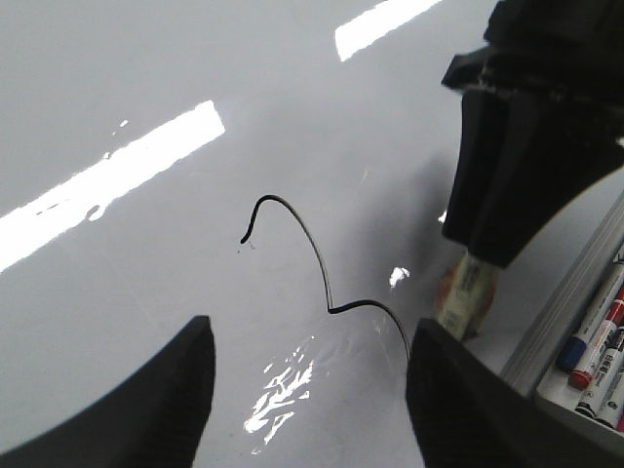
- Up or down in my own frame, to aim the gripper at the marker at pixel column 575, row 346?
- It's down in the gripper's frame.
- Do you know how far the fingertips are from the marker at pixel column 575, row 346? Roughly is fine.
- 43cm, roughly.
